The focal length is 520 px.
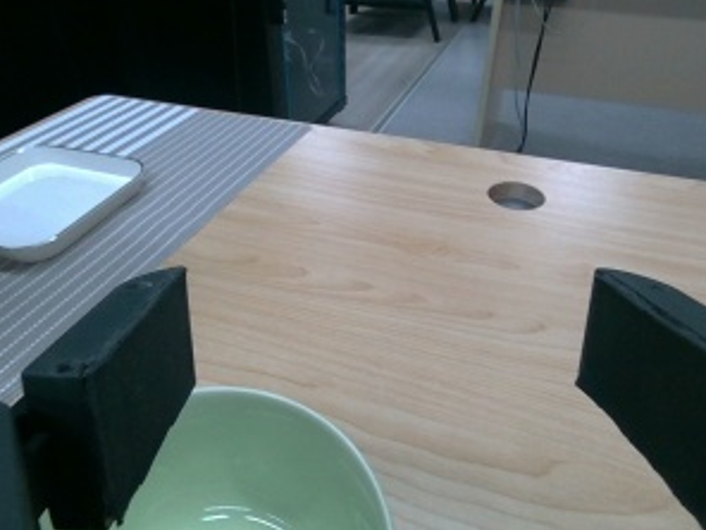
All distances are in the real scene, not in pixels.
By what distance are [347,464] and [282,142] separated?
43.8cm

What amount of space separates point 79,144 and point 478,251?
0.439m

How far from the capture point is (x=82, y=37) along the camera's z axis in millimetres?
1362

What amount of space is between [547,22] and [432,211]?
123.2cm

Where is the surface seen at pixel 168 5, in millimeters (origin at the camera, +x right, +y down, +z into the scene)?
(-488, -683, 1351)

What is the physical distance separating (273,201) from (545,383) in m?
0.271

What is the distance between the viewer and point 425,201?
1.502 feet

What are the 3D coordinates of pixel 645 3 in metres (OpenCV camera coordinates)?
(0.739, -0.661, 1.316)

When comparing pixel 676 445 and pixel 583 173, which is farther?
pixel 583 173

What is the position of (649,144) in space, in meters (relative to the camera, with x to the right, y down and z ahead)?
(1.168, -0.474, 2.048)

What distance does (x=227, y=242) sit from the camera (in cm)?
41.1

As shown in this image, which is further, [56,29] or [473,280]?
[56,29]

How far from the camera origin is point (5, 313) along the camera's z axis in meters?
0.345

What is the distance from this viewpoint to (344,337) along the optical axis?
330 mm

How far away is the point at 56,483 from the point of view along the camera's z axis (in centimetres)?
6.4

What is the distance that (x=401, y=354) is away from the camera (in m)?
0.318

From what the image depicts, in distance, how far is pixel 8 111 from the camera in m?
1.220

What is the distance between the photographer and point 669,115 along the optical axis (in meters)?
2.259

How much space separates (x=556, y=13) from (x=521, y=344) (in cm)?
136.2

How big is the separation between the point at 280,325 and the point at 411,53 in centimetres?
298.5

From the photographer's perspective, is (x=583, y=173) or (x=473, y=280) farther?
(x=583, y=173)

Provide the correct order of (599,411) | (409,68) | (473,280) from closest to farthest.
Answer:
(599,411) → (473,280) → (409,68)

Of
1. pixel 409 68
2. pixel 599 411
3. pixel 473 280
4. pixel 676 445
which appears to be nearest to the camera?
pixel 676 445
